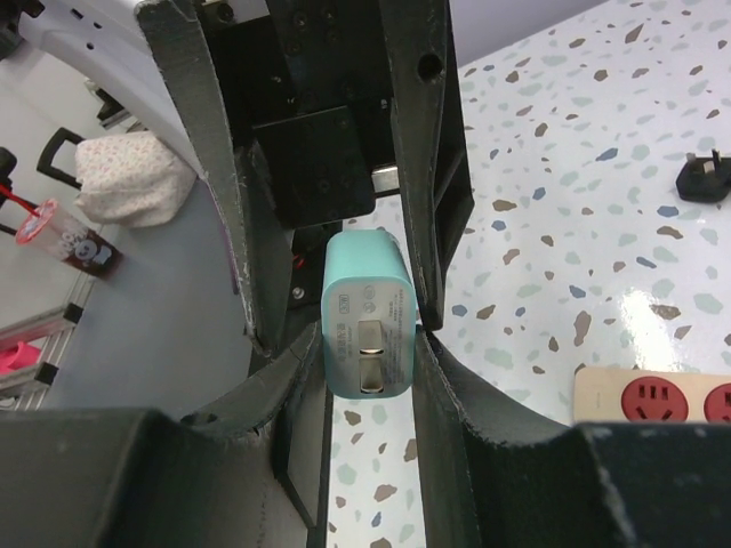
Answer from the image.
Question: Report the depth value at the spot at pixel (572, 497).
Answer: 31mm, roughly.

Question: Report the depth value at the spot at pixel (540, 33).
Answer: 586mm, roughly.

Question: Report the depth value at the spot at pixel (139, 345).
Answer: 631mm, roughly.

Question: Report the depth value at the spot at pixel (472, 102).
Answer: 578mm, roughly.

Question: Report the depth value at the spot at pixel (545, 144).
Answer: 483mm, roughly.

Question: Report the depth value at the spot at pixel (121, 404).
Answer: 582mm, roughly.

